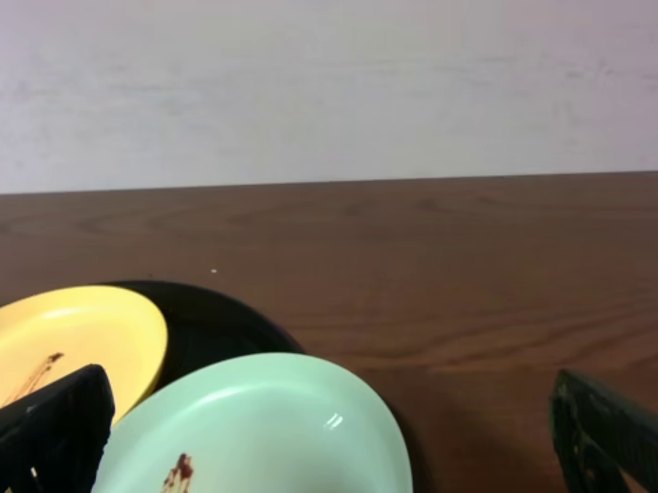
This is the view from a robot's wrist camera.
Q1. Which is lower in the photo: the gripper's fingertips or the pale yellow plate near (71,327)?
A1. the gripper's fingertips

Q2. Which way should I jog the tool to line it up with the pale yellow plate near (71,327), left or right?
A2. left

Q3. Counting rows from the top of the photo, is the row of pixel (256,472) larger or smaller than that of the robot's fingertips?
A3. larger

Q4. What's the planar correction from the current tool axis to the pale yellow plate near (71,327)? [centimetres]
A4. 21.6 cm to the left, then 14.9 cm down

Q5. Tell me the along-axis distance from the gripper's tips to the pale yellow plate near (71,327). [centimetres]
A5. 23.8 cm

